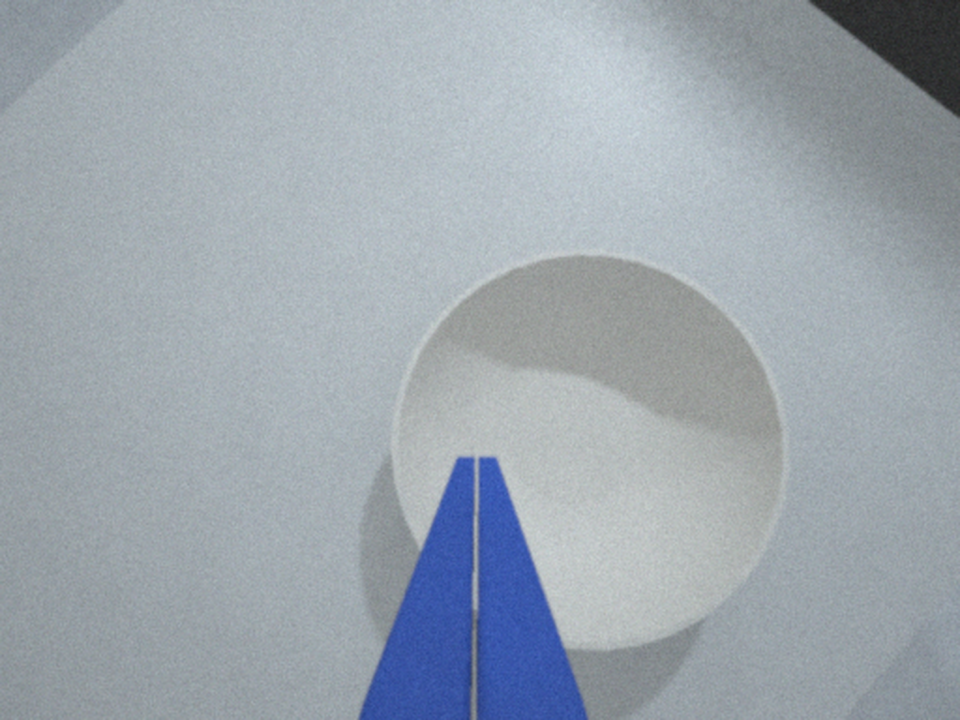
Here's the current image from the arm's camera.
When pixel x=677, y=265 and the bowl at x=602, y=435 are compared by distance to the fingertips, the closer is the bowl at x=602, y=435.
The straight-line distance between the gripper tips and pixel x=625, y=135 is 26.1 cm.
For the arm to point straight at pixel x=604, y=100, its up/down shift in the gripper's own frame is 11.3 cm up.
